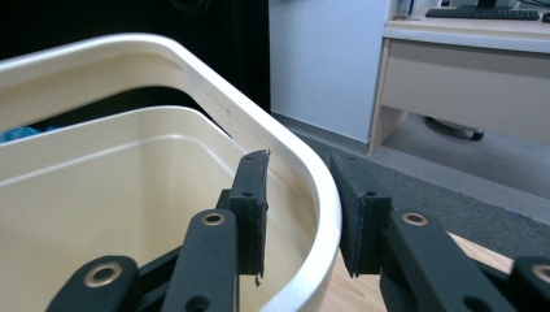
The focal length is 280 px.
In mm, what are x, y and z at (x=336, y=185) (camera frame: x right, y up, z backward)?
(21, -10, -94)

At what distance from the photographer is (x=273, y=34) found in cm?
176.1

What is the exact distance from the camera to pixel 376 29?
4.399ft

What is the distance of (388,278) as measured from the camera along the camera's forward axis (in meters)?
0.074

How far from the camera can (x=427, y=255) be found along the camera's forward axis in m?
0.059

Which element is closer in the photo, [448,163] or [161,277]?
[161,277]

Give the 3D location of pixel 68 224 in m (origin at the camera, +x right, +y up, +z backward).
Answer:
(-0.144, -0.047, -0.196)

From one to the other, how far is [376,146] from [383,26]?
694 mm

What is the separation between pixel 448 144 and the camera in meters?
1.717

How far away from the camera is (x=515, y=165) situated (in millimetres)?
1521

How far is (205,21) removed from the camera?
153.6cm

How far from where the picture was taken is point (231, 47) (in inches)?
61.39

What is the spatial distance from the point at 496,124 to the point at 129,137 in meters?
1.484

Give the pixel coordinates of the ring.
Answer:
(196, 61)

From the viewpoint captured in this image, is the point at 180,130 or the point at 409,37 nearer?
the point at 180,130

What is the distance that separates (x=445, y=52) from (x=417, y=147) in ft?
2.167

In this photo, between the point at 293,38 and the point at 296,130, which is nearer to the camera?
the point at 293,38

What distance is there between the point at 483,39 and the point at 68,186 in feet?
4.608
